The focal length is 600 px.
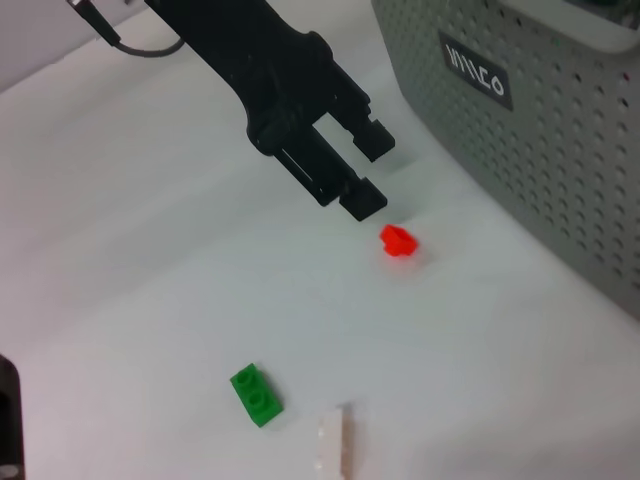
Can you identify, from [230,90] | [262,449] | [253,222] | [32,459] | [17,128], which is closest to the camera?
[262,449]

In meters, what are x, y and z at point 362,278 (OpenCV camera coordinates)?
(0.022, 0.021, 0.358)

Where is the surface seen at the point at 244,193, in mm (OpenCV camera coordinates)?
(-60, -37, 445)

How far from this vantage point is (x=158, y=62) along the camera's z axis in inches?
24.35

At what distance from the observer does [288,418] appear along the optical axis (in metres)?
0.32

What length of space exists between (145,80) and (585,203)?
47.8 centimetres

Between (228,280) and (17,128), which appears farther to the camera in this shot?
(17,128)

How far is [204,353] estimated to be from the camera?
0.37 metres

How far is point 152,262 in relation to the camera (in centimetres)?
43.5

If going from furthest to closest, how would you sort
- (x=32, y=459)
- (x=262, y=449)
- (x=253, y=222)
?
(x=253, y=222), (x=32, y=459), (x=262, y=449)

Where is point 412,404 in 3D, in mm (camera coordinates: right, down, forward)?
(42, 80, 299)

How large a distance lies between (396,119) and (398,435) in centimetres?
23.1

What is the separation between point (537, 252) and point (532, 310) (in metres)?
0.04

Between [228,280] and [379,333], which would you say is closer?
[379,333]

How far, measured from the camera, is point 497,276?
327 mm

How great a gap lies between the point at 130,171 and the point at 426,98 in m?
0.27

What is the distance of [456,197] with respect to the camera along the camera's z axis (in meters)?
0.37

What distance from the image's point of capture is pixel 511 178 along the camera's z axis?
0.30 meters

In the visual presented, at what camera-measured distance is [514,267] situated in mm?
326

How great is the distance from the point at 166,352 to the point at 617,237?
0.26 m

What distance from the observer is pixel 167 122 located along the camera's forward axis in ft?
1.78
